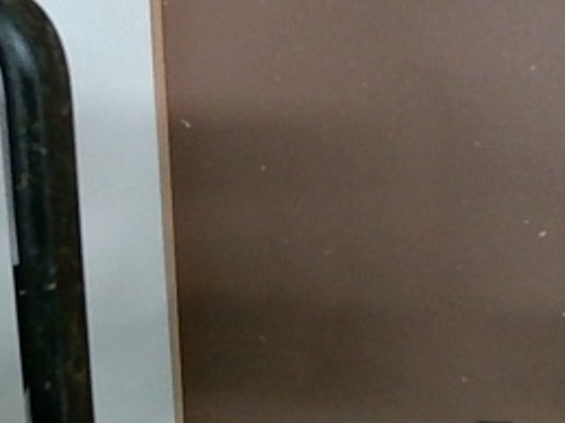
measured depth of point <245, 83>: 29.7 cm
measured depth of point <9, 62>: 14.3 cm
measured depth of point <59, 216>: 15.2 cm
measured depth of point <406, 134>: 28.9 cm
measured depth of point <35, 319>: 15.3 cm
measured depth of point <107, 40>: 25.6 cm
